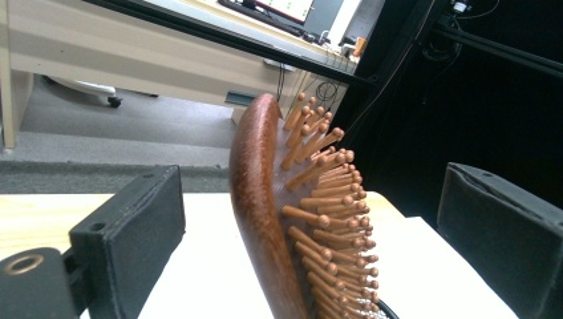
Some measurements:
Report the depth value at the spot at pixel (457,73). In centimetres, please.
125.0 cm
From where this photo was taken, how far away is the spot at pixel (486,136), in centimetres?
115.0 cm
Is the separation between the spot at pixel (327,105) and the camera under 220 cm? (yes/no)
Yes
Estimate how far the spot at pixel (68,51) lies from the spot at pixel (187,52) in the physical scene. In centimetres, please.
41.4 cm
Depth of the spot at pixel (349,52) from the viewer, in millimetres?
1619 mm
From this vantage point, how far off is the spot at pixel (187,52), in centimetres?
118.7 cm
